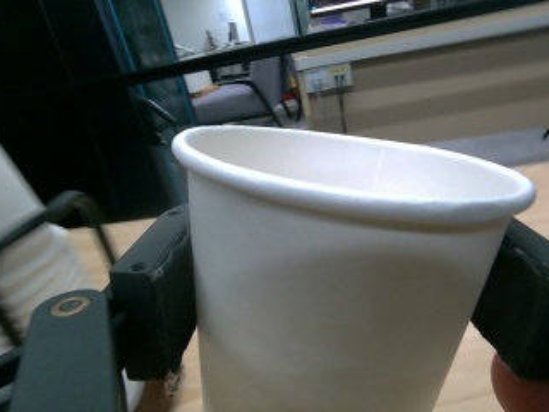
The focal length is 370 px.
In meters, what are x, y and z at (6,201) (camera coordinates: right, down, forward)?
(-0.107, -0.002, 0.156)

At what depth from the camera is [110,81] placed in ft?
3.767

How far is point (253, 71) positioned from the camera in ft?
10.820

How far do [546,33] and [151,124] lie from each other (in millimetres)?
1436

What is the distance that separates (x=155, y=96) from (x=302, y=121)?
81.94 inches

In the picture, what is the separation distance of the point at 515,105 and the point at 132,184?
145.2 cm

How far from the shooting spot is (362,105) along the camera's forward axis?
1400 mm

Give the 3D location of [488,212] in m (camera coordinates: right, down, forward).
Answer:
(0.032, 0.001, 0.054)

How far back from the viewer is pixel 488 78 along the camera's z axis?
4.214ft

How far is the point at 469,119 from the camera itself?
136.3 cm

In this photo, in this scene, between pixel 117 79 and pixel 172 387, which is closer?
pixel 172 387

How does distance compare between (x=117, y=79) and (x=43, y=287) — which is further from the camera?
(x=117, y=79)

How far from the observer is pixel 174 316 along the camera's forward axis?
74mm

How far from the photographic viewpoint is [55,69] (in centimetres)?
116.9

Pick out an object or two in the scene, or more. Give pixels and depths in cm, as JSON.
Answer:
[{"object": "single white paper cup", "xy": [340, 275], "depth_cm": 5.5}]

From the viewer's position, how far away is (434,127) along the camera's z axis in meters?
1.399

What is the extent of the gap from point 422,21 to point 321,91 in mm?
516

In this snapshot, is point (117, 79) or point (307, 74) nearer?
point (117, 79)
